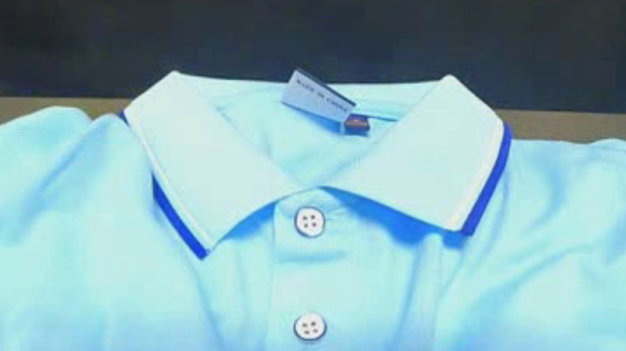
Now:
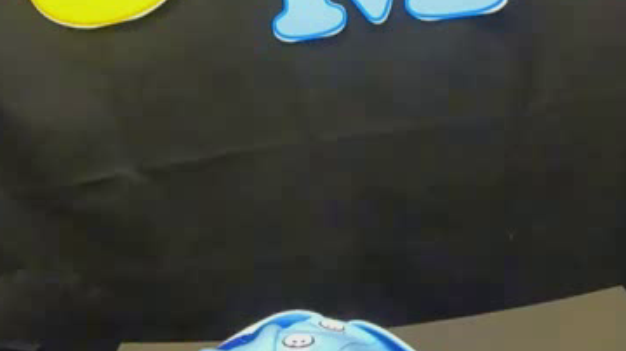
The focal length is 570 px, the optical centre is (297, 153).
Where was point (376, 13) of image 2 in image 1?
out of view
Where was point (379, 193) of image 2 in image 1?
[324, 9]
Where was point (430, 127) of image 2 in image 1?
out of view
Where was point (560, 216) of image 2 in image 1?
[518, 72]
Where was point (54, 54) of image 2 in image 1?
out of view
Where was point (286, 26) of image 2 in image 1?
out of view
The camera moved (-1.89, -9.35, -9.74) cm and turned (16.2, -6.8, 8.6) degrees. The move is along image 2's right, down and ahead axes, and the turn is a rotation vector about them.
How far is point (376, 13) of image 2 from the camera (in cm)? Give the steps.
In image 1: out of view, so can't triangulate
Depth ≈ 82.0 cm
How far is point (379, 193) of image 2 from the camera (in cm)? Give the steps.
In image 1: (324, 9)
Lens distortion: too large to triangulate
Depth ≈ 91.6 cm
